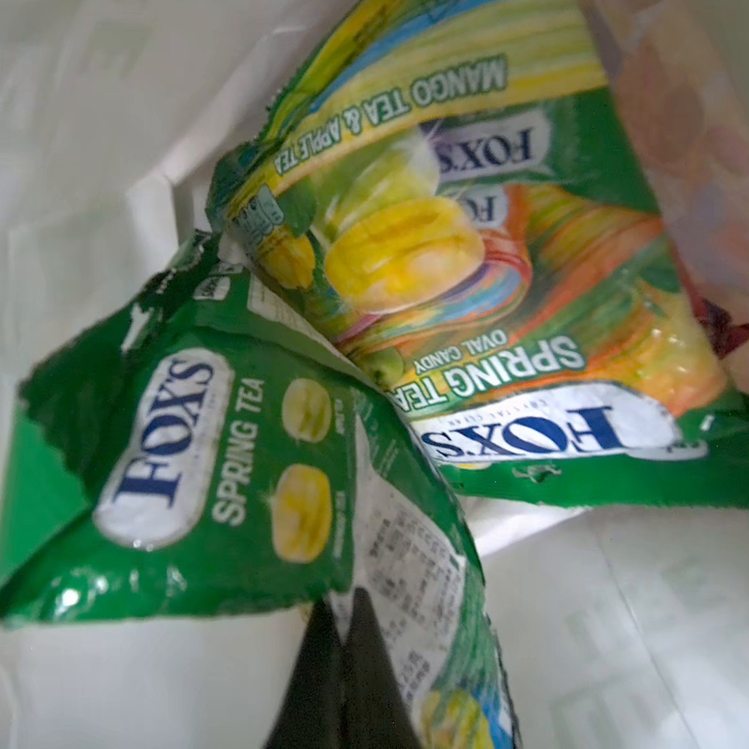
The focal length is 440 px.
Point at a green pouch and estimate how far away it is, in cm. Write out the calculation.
Location: (435, 200)
Endpoints: (348, 15), (586, 504)
Apparent size = √((586 - 348)² + (504 - 15)²) = 544 px
True size ≈ 15.3 cm
Depth = focal length · true size / apparent size = 440 · 15.3 / 544 = 12.4 cm
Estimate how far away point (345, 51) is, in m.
0.116
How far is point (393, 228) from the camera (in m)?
0.122
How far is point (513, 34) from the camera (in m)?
0.096
